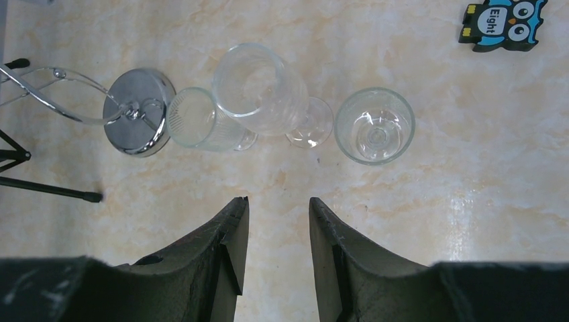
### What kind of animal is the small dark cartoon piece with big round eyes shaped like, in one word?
Bird

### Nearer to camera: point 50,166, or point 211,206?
point 211,206

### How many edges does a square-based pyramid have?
Eight edges

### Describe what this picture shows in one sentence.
Black gripper fingers reach over a pale marbled surface holding several clear glasses, a metal stand and a small cartoon bird piece.

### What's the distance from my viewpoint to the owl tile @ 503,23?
11.8 in

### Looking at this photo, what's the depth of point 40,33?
23.6 in

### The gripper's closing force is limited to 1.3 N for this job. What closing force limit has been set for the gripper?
1.3 N

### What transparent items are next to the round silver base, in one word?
Glasses

